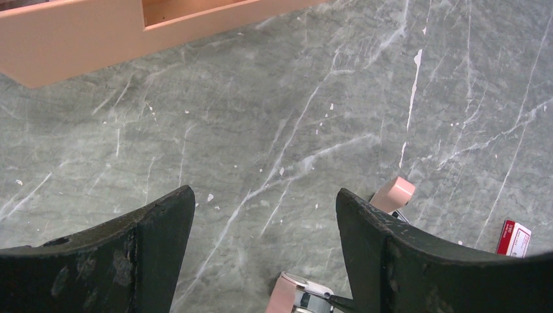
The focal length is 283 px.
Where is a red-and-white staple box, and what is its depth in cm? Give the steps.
Position in the image: (513, 237)
Opposite edges: (500, 236), (528, 243)
Size in the image = sqrt((528 - 500)**2 + (243 - 236)**2) = 29 px
True size ~ 3.8 cm
Distance from the camera = focal length * true size / size in the image = 283 * 3.8 / 29 = 37.1 cm
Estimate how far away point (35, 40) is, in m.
0.146
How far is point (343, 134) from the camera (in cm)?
28.2
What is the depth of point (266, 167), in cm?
25.1
